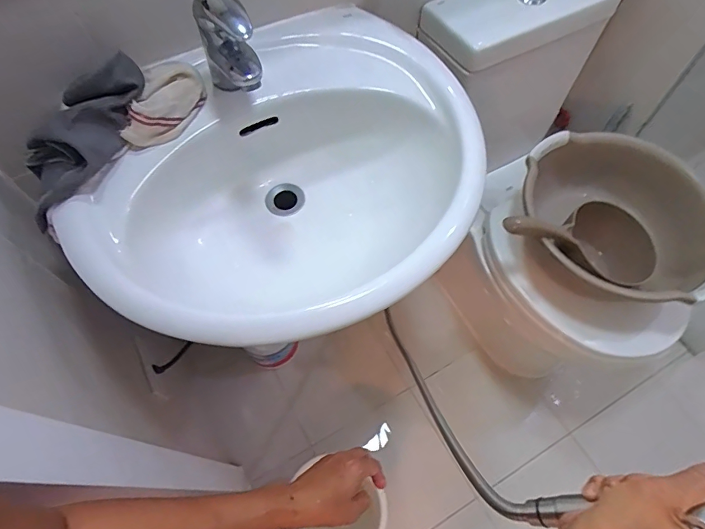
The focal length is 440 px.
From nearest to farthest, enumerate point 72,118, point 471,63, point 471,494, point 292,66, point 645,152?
point 72,118 < point 292,66 < point 471,63 < point 645,152 < point 471,494

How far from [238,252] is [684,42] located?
100.3 cm

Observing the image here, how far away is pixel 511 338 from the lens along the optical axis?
125.1 cm

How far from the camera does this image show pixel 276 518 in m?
0.422

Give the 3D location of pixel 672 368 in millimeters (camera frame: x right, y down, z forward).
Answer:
(853, 277, 1197)

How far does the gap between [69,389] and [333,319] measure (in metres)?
0.500

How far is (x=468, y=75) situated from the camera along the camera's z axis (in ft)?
2.413

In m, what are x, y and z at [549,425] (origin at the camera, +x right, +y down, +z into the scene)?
(0.550, 0.449, 1.254)

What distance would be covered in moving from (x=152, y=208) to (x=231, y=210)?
0.119 meters

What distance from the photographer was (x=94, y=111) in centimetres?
54.5

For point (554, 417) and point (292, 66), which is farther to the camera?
point (554, 417)

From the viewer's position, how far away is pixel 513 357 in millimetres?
1263

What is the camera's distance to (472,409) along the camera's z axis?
1277 mm

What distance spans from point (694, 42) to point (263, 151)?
35.92 inches

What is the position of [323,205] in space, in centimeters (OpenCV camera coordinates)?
(-4.8, -9.6, 71.1)

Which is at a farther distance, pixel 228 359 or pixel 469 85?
pixel 228 359

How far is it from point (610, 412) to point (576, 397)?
0.089 meters

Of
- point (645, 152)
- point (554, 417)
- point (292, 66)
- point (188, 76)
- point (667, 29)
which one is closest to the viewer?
point (188, 76)

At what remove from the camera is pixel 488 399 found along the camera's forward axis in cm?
127.5

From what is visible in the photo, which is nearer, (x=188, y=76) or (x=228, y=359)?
(x=188, y=76)

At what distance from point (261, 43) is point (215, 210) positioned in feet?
0.853

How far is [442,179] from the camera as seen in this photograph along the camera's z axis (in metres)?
0.668

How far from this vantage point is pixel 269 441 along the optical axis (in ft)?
4.028
